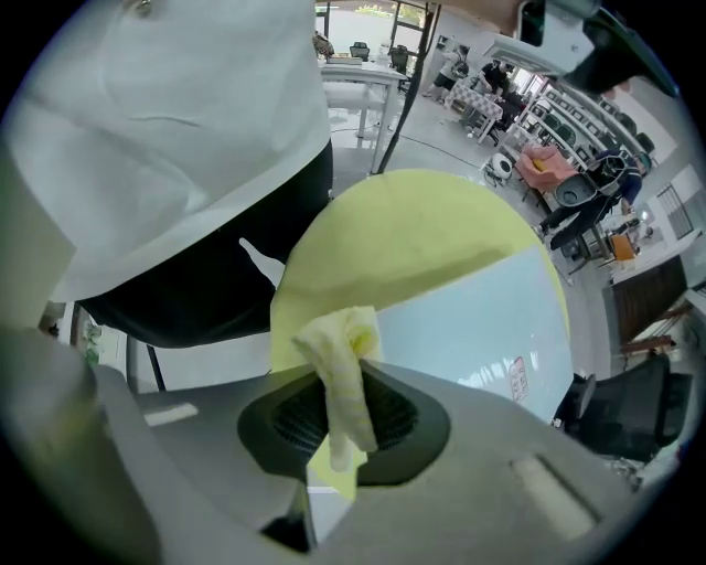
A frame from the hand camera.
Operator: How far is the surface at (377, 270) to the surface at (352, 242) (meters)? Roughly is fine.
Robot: Around 0.05m.
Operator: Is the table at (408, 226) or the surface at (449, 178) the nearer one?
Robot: It looks like the table at (408, 226) is nearer.
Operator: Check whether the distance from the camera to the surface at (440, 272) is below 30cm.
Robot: yes
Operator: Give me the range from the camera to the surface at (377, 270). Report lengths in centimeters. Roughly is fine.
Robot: It's 19cm away.
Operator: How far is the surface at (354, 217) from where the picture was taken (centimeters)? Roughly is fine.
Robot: Depth: 21cm.
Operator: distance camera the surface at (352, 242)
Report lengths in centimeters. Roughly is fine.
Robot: Maybe 20cm.
